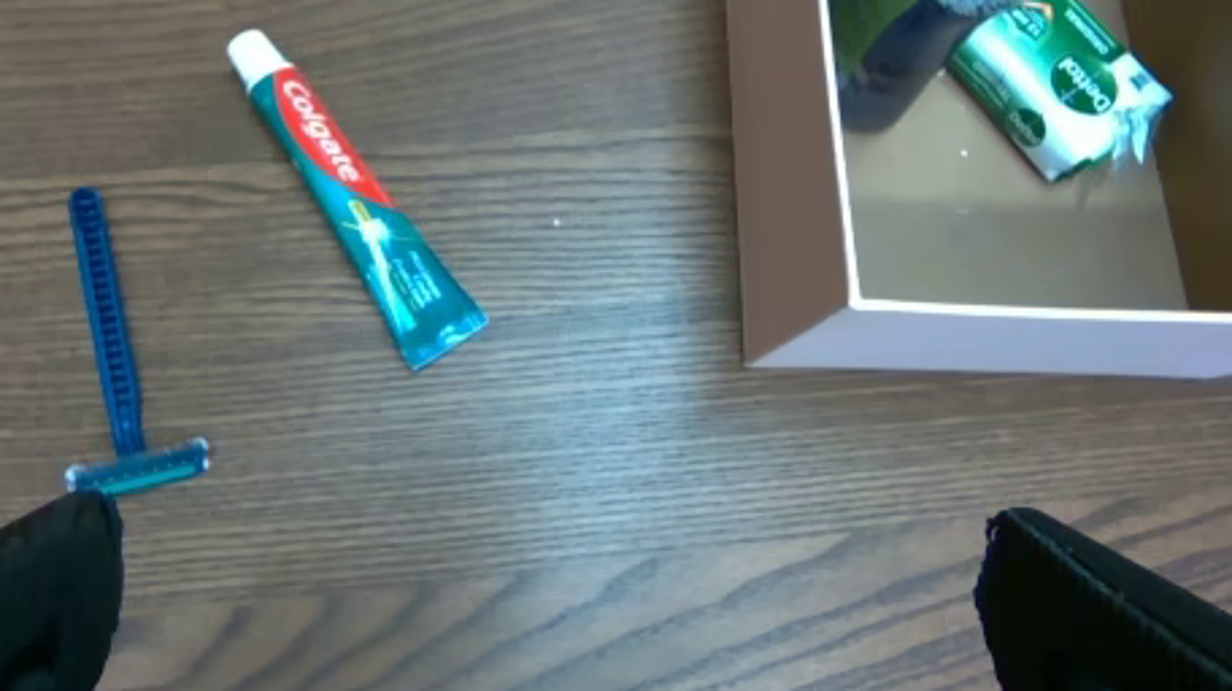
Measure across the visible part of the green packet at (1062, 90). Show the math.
Real span ≈ 5.6 cm
Endpoints: (1011, 139), (1115, 40)
Span in the image = √((1115 − 1011)² + (139 − 40)²) = 144 px
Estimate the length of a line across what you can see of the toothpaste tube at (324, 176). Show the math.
Real span ≈ 14.7 cm
Endpoints: (227, 46), (452, 346)
Span in the image = √((452 − 227)² + (346 − 46)²) = 375 px
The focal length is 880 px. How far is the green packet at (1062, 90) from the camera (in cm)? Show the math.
Distance = focal length × real span ÷ span in the image = 880 × 5.6 ÷ 144 = 34.2 cm
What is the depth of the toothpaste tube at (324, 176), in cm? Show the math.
Distance = focal length × real span ÷ span in the image = 880 × 14.7 ÷ 375 = 34.5 cm
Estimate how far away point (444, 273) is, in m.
0.325
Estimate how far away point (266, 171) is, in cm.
34.1
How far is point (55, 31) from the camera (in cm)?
35.4
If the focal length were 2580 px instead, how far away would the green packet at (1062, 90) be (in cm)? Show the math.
Distance = focal length × real span ÷ span in the image = 2580 × 5.6 ÷ 144 = 100.3 cm
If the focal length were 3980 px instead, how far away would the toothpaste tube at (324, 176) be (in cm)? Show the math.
Distance = focal length × real span ÷ span in the image = 3980 × 14.7 ÷ 375 = 156.0 cm
